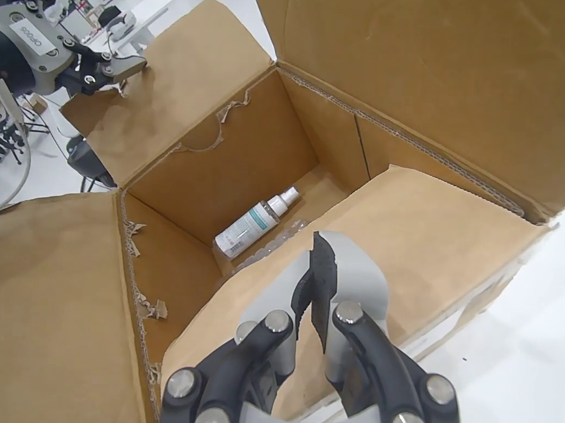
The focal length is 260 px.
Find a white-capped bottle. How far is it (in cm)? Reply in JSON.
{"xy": [262, 217], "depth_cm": 35.5}
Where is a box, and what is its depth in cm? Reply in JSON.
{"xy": [496, 92], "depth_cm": 10.4}
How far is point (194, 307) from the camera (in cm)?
26.9
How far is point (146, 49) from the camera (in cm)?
29.1
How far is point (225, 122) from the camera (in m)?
0.298
